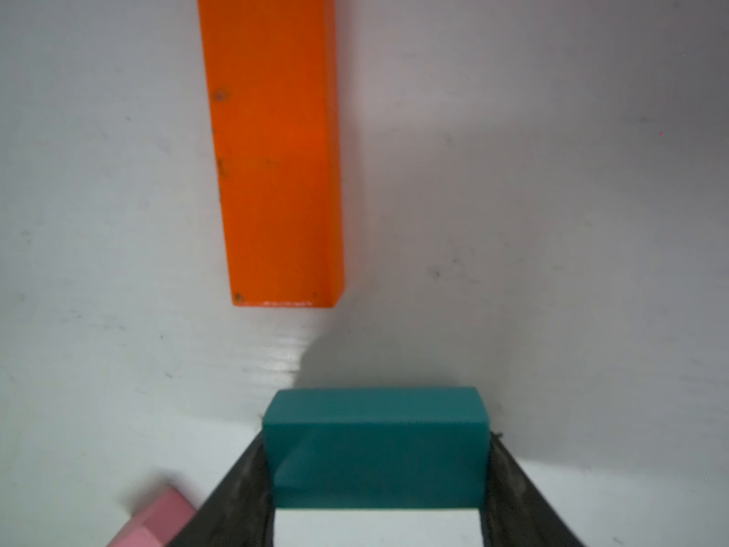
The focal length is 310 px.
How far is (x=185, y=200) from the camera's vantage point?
0.09m

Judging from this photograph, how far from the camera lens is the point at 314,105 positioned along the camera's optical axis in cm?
7.0

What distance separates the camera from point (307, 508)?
85mm

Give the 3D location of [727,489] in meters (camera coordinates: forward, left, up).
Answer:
(0.093, -0.113, -0.063)

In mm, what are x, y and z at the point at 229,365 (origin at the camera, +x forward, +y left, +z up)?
(101, 44, -28)

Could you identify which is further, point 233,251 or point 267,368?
point 267,368

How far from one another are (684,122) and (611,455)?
0.297ft

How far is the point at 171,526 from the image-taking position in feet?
0.36

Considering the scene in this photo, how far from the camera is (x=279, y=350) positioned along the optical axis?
99mm

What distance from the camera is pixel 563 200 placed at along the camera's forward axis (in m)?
0.08

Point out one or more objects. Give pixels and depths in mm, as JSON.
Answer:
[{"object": "short teal block", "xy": [375, 455], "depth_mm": 80}, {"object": "long orange block", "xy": [275, 157], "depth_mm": 73}]

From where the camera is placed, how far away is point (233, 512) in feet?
0.22

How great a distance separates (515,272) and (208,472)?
0.12m

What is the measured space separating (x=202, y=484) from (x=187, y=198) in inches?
3.79

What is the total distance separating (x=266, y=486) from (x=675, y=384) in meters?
0.12

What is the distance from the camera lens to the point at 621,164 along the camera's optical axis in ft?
0.25
